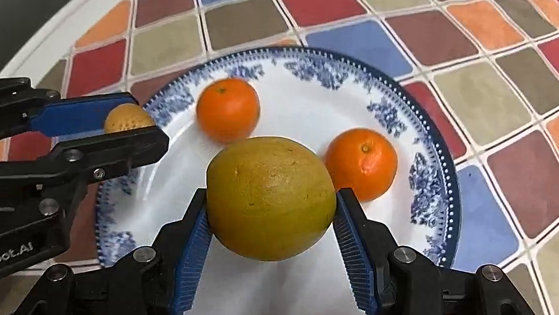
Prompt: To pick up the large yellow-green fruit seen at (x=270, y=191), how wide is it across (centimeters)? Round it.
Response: 5 centimeters

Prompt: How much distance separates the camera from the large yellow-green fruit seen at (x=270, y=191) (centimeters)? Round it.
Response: 10 centimeters

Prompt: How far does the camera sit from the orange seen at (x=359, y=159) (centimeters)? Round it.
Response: 15 centimeters

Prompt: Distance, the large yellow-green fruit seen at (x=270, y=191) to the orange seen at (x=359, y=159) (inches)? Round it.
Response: 3 inches

